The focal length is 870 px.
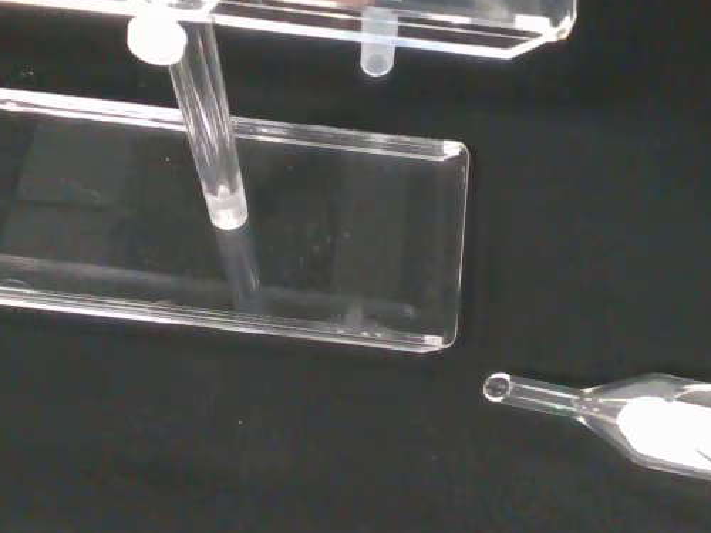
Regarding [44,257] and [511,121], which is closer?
[44,257]

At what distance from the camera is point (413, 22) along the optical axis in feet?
0.626

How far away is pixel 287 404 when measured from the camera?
0.340 meters

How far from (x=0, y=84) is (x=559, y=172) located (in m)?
0.253

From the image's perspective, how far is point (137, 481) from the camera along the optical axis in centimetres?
32.6

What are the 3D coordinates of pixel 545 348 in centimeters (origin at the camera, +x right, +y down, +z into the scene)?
(7.7, 3.4, 35.2)

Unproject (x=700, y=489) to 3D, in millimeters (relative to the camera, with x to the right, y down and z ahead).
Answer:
(131, 85, 332)

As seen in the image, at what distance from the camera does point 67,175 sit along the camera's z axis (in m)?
0.376

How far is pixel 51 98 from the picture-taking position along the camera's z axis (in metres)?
0.392

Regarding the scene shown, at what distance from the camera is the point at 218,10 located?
0.641 ft

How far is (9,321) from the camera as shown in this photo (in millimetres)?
350

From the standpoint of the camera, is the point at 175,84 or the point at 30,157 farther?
the point at 30,157

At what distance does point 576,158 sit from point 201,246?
0.170 m

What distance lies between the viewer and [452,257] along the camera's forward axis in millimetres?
367

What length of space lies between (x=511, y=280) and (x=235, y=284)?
4.53 inches

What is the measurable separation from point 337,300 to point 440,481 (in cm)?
8.3

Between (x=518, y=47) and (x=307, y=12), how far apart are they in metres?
0.047

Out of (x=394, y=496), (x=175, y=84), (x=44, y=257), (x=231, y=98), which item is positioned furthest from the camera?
(x=231, y=98)

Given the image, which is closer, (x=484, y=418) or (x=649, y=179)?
(x=484, y=418)

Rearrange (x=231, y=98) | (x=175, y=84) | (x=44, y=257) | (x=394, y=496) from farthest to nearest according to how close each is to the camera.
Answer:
(x=231, y=98)
(x=44, y=257)
(x=394, y=496)
(x=175, y=84)

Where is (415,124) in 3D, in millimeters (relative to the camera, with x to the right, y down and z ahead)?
(27, -65, 393)

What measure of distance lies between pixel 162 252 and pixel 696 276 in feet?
0.735

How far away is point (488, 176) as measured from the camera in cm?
38.3
